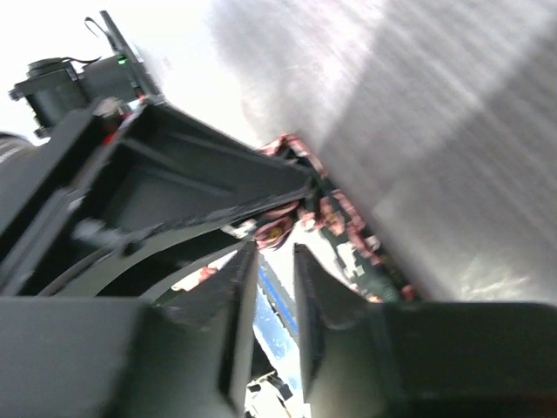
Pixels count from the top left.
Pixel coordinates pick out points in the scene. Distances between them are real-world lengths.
Distance (pixel [414, 231], pixel [367, 31]) - 6.6 cm
camera range gap pixel [143, 112] over pixel [414, 231] - 2.6 cm
nearer the camera, pixel [367, 31] or pixel [310, 31] - Pixel [367, 31]
pixel [24, 92] depth (from camera) - 38.4 cm
pixel [515, 260] range from camera - 8.8 cm
